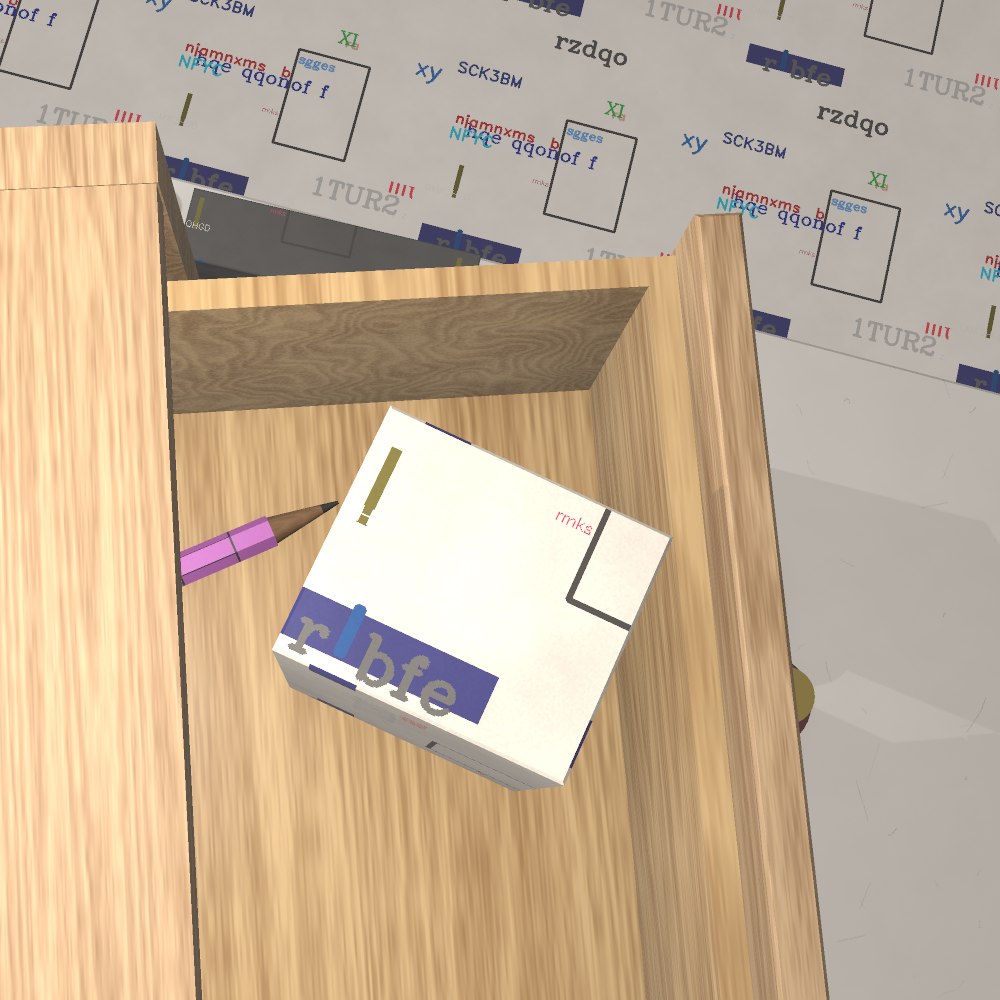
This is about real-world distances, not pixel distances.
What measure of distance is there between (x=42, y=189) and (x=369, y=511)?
0.350 ft

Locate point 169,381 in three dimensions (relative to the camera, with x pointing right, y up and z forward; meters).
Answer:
(-0.077, 0.027, 0.390)

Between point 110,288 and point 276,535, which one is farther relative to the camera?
point 276,535

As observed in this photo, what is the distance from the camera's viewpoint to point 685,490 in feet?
1.416

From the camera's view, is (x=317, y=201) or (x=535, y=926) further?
(x=317, y=201)

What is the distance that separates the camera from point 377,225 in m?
1.973

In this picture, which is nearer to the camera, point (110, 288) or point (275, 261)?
point (110, 288)

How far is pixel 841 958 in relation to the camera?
1009 millimetres

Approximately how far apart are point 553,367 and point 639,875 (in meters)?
0.158

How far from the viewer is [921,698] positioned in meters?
1.042

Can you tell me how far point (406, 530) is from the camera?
40.8cm

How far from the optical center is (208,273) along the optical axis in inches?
40.54

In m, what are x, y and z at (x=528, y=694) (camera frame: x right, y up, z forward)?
(0.007, -0.047, 0.403)

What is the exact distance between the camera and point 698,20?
205.7 cm

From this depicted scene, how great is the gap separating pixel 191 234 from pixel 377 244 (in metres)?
0.112

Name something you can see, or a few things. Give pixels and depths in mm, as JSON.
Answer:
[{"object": "box", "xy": [469, 605], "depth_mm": 406}]

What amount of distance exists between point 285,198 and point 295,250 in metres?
0.983

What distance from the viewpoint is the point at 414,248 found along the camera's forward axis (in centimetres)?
102.3
